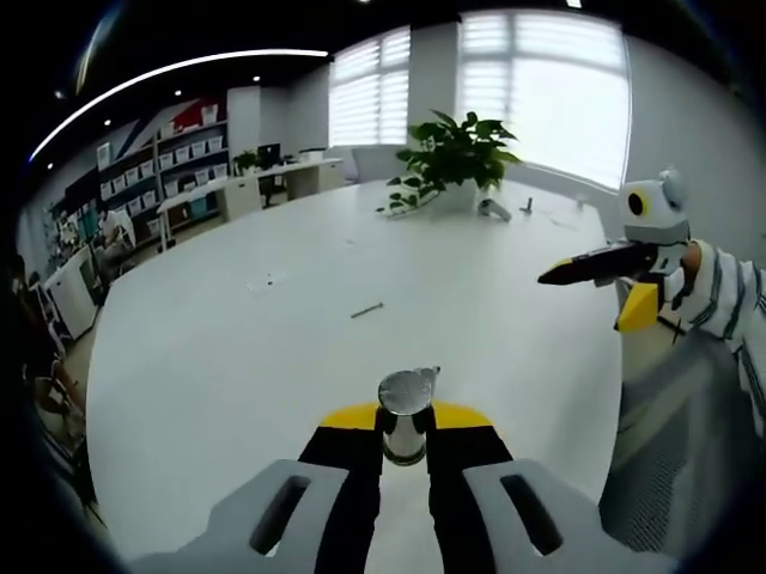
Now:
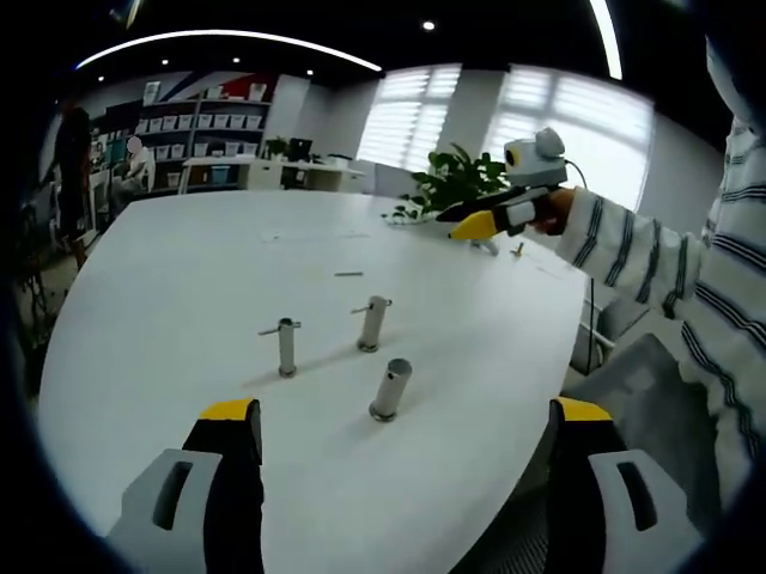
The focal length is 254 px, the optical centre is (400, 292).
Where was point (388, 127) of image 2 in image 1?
[352, 107]
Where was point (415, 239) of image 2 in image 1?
[420, 228]
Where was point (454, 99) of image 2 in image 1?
[412, 62]
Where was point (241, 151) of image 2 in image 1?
[212, 176]
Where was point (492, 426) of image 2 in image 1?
[564, 459]
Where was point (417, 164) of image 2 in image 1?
[392, 135]
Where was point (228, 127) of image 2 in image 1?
[191, 157]
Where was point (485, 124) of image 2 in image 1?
[452, 79]
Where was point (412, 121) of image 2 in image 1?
[375, 94]
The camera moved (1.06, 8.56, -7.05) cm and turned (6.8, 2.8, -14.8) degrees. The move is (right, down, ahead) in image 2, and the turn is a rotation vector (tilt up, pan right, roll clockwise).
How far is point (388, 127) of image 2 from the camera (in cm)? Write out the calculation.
In image 1: (352, 107)
Lens distortion: too large to triangulate
Estimated depth ~ 337.9 cm
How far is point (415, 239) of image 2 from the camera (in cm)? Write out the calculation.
In image 1: (420, 228)
Lens distortion: small
With the camera's turn undone = (420, 228) rotated by (-6.8, -2.8, 14.8) degrees = (419, 265)
Parallax in y = 265 - 239 = 26 px
Pixels from centre = 265 - 292 = -27 px
Depth = (focal length * move down - pixels from centre * move ahead) / parallax = (254 * 8.56 - (-27) * (-7.05)) / 26 = (2174.24 - 190.35) / 26 = 1983.89 / 26 = 76.3 cm
